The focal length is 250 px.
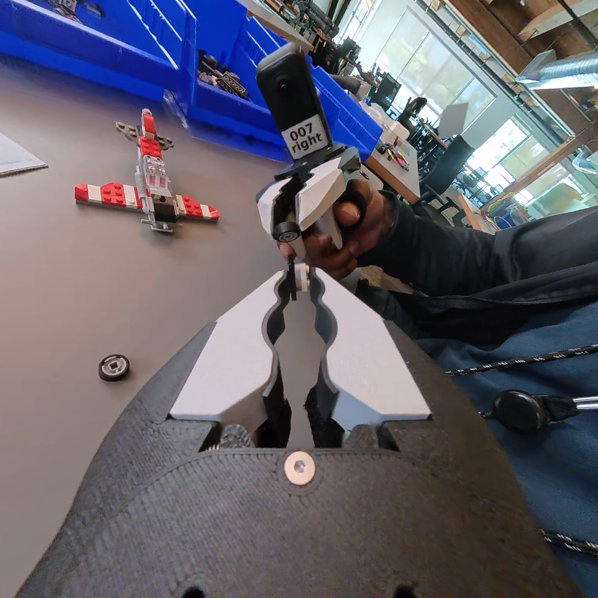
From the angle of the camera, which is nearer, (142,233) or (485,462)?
(485,462)

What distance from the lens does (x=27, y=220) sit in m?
0.169

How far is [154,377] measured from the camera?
0.243 feet

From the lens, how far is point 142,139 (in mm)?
232

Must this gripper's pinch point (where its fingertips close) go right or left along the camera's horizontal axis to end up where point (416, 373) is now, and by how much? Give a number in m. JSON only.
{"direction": "right", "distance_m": 0.035}

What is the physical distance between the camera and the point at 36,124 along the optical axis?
21.6 cm

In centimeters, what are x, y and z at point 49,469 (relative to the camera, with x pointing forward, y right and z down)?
(11.5, -11.4, 7.8)

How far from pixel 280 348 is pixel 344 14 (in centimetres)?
722.7

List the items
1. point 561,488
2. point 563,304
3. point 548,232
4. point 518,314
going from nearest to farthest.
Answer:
point 561,488 < point 563,304 < point 518,314 < point 548,232

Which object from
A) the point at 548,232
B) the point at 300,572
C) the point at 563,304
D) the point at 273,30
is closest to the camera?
the point at 300,572

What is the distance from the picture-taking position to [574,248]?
0.275 meters

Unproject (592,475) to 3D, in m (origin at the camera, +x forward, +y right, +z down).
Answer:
(0.157, 0.184, 0.110)

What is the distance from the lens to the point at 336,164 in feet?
0.620

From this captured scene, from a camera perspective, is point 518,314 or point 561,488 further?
point 518,314

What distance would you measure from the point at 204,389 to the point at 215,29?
27.56 inches

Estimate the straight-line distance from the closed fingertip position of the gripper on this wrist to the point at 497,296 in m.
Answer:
0.284

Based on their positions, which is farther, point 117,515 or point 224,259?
point 224,259

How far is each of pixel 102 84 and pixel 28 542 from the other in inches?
16.46

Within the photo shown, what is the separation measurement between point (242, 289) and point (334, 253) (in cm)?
9.7

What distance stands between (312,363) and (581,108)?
757.2 centimetres

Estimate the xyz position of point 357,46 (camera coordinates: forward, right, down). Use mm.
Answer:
(4252, 995, -4283)

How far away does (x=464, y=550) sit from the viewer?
40mm

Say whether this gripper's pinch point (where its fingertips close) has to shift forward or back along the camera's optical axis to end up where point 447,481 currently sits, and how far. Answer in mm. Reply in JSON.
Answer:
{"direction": "back", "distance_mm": 104}

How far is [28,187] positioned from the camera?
0.181 m

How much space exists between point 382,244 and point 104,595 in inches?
13.04

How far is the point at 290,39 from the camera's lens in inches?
71.55

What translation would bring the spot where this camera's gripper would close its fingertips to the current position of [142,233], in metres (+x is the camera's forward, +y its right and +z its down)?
(0.059, -0.132, -0.039)
